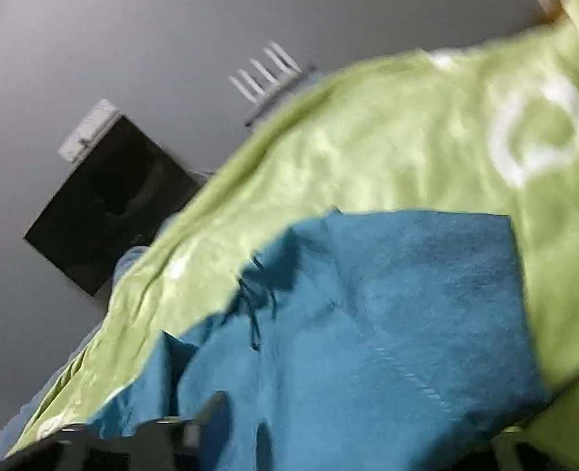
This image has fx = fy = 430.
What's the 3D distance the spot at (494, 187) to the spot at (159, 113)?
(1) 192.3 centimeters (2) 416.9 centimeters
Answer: (1) 192.3 centimeters
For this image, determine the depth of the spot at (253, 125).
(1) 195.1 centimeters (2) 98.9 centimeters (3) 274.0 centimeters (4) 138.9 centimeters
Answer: (1) 195.1 centimeters
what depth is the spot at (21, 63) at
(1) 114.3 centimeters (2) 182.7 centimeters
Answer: (2) 182.7 centimeters
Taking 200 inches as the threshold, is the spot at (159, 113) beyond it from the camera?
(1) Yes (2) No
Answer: (2) No
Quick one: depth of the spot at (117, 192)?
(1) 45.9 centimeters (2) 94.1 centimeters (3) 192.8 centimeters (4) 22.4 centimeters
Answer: (3) 192.8 centimeters
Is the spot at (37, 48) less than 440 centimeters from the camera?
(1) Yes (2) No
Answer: (1) Yes
